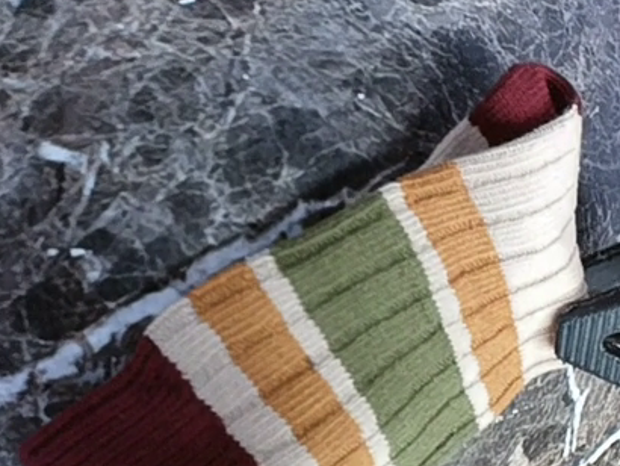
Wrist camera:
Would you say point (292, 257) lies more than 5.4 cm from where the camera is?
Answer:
yes
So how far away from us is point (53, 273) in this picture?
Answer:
Depth: 10.3 cm.
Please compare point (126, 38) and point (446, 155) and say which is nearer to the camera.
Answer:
It looks like point (126, 38) is nearer.
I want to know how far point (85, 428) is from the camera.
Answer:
Approximately 9.9 cm.
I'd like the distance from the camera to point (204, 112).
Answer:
11.5 cm, roughly.
